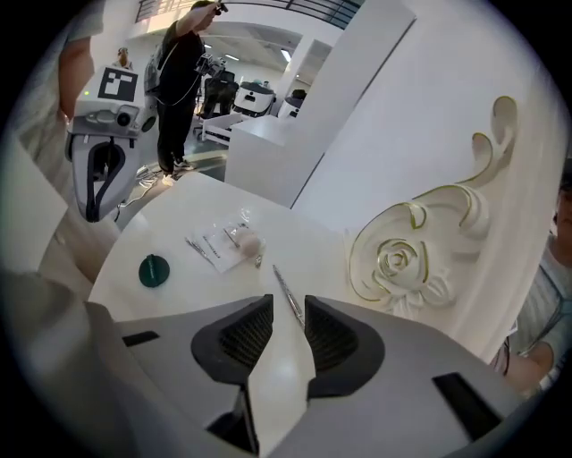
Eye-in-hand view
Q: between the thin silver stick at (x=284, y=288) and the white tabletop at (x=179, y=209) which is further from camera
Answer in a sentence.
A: Between the thin silver stick at (x=284, y=288) and the white tabletop at (x=179, y=209), the greater distance from the camera belongs to the white tabletop.
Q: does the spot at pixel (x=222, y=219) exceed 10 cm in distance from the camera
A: Yes
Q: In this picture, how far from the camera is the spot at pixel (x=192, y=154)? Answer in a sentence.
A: Seen from the camera, the spot at pixel (x=192, y=154) lies at a depth of 156.7 cm.
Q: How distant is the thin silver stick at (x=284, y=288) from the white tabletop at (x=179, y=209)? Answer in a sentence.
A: A string stretched from the white tabletop at (x=179, y=209) to the thin silver stick at (x=284, y=288) would measure 28.4 cm.
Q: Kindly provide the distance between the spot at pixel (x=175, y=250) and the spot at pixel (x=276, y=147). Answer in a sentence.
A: The actual distance between the spot at pixel (x=175, y=250) and the spot at pixel (x=276, y=147) is close to 81.0 cm.
